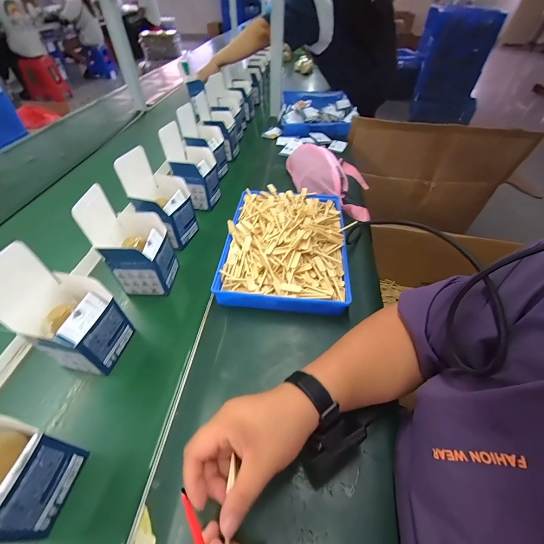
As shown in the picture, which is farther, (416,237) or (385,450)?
(416,237)

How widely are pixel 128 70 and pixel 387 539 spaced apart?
143.0 cm

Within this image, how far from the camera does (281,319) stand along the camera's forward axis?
0.463 metres

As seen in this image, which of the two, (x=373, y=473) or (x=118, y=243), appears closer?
(x=373, y=473)

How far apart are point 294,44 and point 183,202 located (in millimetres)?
1122

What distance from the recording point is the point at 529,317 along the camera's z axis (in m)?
0.203

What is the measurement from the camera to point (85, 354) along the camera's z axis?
1.182 feet

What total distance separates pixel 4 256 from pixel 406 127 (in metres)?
1.047

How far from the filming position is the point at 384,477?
1.006 feet

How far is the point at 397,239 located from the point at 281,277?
1.977 ft

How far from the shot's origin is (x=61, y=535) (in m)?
0.302

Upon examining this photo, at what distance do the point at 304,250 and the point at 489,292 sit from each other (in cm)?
28.7

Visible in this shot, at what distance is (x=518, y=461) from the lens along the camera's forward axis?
0.633 feet

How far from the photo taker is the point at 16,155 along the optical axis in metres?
0.989

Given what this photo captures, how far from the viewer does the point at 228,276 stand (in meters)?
0.476

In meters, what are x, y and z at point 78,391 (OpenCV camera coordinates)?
(-0.279, 0.171, 0.389)

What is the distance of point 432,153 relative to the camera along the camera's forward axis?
3.149 ft

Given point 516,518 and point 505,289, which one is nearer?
point 516,518

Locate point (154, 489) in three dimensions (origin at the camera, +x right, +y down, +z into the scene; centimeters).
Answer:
(-13.4, 24.8, 30.8)

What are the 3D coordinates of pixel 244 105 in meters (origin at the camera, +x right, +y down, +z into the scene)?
(-0.103, -0.630, 1.022)

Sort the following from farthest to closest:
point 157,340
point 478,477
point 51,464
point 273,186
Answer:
point 273,186 > point 157,340 > point 51,464 > point 478,477

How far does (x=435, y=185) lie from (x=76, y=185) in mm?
1339

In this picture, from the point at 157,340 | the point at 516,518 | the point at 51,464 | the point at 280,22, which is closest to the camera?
the point at 516,518
